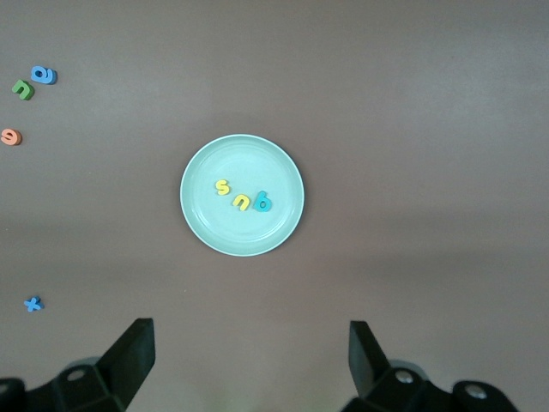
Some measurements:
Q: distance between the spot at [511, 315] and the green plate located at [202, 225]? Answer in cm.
57.8 cm
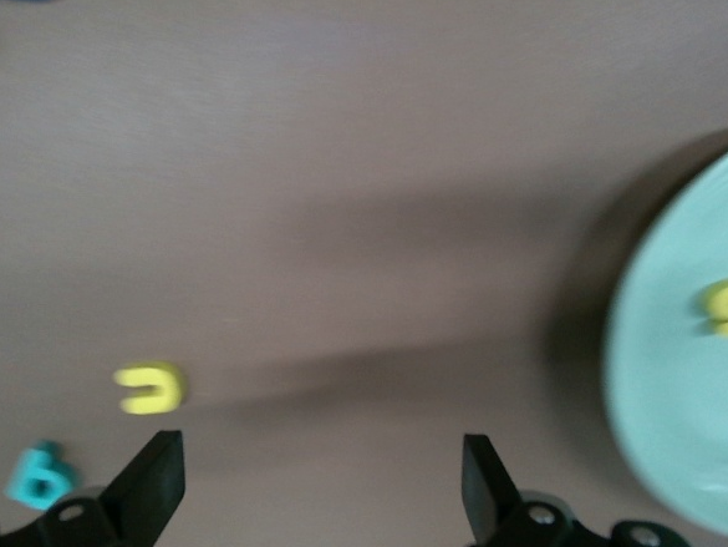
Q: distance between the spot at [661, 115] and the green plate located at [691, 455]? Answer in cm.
16.2 cm
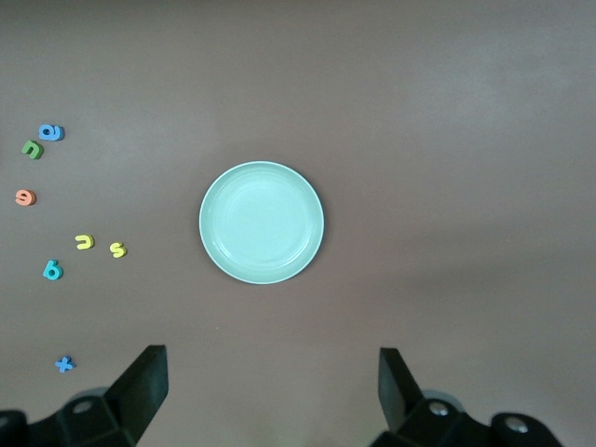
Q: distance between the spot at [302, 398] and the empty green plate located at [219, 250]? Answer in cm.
31.1 cm
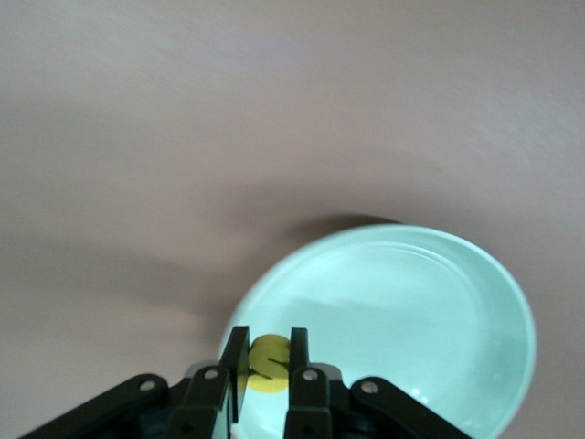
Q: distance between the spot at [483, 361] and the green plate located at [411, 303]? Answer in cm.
7.0 cm
